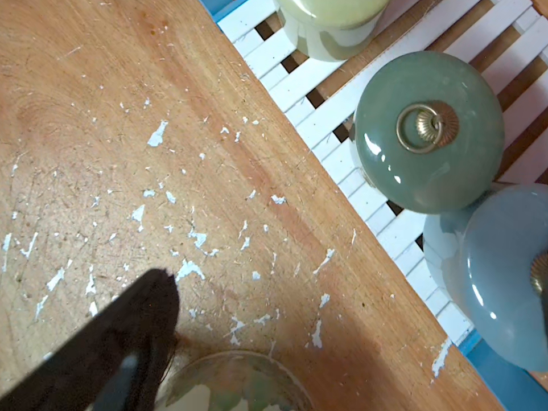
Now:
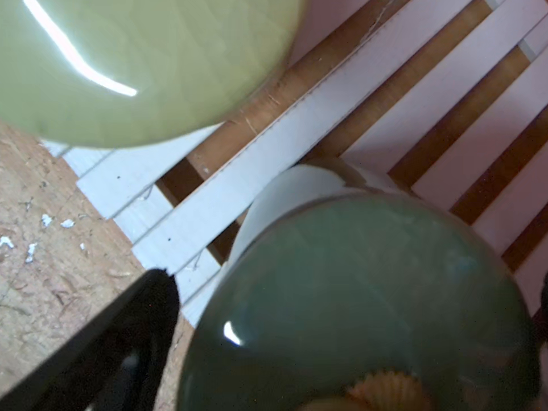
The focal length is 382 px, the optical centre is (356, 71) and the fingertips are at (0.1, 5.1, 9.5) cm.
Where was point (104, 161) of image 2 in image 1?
[281, 82]
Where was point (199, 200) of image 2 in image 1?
[328, 104]
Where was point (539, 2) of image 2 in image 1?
out of view
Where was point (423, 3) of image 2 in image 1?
[451, 0]
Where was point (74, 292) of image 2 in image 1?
[258, 160]
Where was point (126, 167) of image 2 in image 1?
[291, 85]
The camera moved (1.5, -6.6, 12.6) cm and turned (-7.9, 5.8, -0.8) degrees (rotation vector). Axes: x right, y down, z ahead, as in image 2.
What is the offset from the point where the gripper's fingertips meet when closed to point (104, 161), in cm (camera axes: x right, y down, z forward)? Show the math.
In image 1: (281, 82)
Lens distortion: small
With the camera's turn undone = (281, 82) rotated by (7.9, -5.8, 0.8) degrees = (239, 27)
Parallax in x = 239 - 104 = 135 px
Pixels from centre = 239 - 356 = -117 px
Depth = (focal length * move right - pixels from centre * move ahead) / parallax = (382 * 1.5 - (-117) * 12.6) / 135 = (573 - (-1474.2)) / 135 = 2047.2 / 135 = 15.2 cm
Right of the camera ≈ -10.1 cm
Down from the camera ≈ 3.4 cm
From the fingertips = (right, down, depth) - fingertips = (-10.1, 3.4, 15.2) - (0.1, 5.1, 9.5) = (-10.2, -1.7, 5.7) cm
Would the fingertips close on that exact spot? no
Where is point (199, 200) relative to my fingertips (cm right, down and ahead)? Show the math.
In image 1: (328, 104)
Lens distortion: small
With the camera's turn undone = (328, 104) rotated by (7.9, -5.8, 0.8) degrees = (289, 51)
Parallax in y = 51 - 200 = -149 px
Pixels from centre = 51 - 71 = -20 px
Depth = (focal length * move down - pixels from centre * move ahead) / parallax = (382 * (-6.6) - (-20) * 12.6) / (-149) = (-2521.2 - (-252)) / (-149) = -2269.2 / (-149) = 15.2 cm
Right of the camera ≈ -6.2 cm
Down from the camera ≈ 4.8 cm
From the fingertips = (right, down, depth) - fingertips = (-6.2, 4.8, 15.2) - (0.1, 5.1, 9.5) = (-6.3, -0.3, 5.7) cm
Would the fingertips close on that exact spot? no
